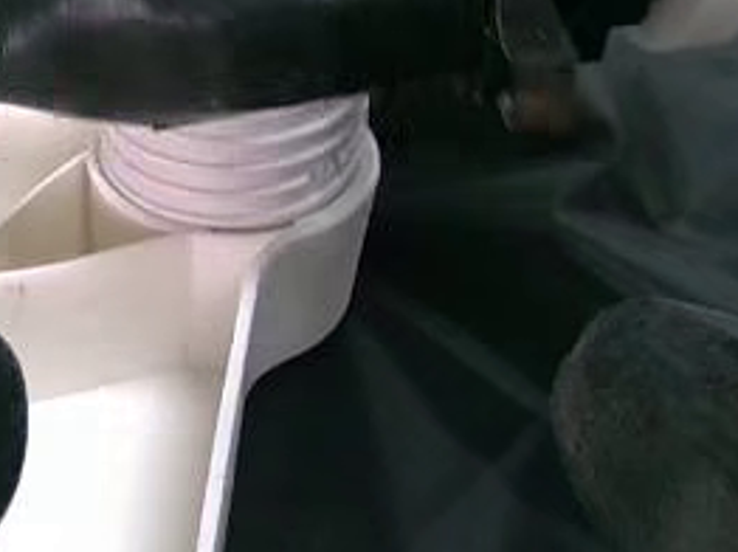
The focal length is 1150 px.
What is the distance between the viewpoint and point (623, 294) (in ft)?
0.819

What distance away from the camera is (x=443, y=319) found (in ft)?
0.788

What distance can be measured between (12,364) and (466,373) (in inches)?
5.67

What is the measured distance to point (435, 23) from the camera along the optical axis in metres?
0.152

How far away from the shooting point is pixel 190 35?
0.145 meters

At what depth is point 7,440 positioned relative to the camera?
0.306 ft

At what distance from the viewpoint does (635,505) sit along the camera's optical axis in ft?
0.305

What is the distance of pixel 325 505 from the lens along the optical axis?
8.20 inches

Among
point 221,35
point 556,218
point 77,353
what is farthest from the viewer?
point 556,218

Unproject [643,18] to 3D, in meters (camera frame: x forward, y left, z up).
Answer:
(0.178, -0.040, 0.038)

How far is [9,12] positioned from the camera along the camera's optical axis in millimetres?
150

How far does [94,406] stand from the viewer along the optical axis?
0.195 m

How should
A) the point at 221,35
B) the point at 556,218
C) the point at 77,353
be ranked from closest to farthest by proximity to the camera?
the point at 221,35 < the point at 77,353 < the point at 556,218

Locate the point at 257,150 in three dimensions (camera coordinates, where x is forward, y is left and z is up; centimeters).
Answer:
(18.3, 1.8, 2.0)

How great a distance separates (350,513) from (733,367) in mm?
132

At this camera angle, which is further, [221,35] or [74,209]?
[74,209]

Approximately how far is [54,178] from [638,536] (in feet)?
0.444

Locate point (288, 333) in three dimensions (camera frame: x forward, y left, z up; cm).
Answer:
(21.3, 1.5, -1.1)

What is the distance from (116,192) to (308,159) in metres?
0.034

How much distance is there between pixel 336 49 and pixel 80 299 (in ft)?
0.222

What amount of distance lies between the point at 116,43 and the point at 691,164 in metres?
0.175
